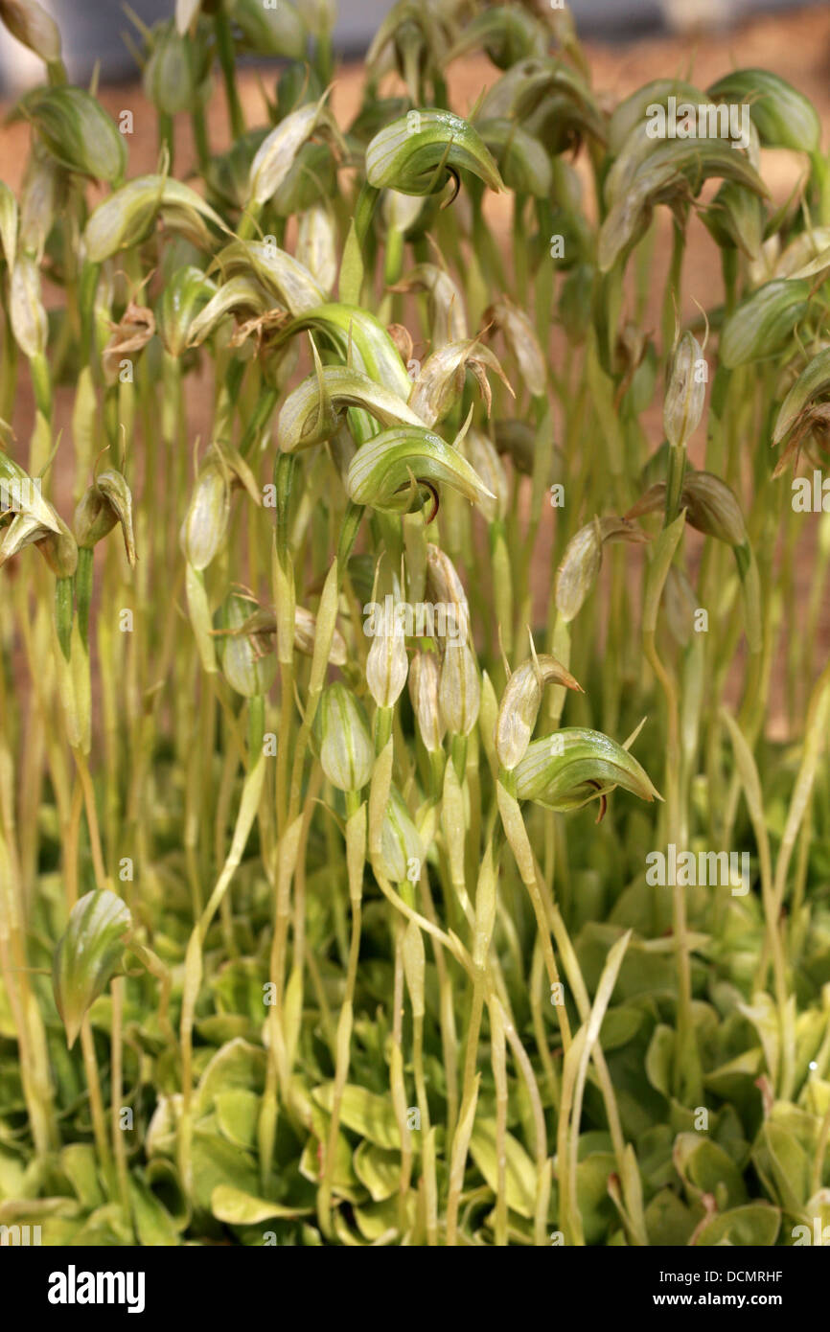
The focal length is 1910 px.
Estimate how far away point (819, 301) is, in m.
0.280
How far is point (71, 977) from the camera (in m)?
0.262
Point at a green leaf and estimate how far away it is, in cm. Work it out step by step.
Position in the image: (248, 1207)
Edges: (211, 1202), (307, 1215)
Apparent size = √((307 − 211)² + (1215 − 1202)²) = 97 px
Actual size ≈ 1.5 cm
Distance from the camera = focal length × actual size ÷ apparent size = 1910 × 1.5 ÷ 97 = 29.5 cm
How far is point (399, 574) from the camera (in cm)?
25.6
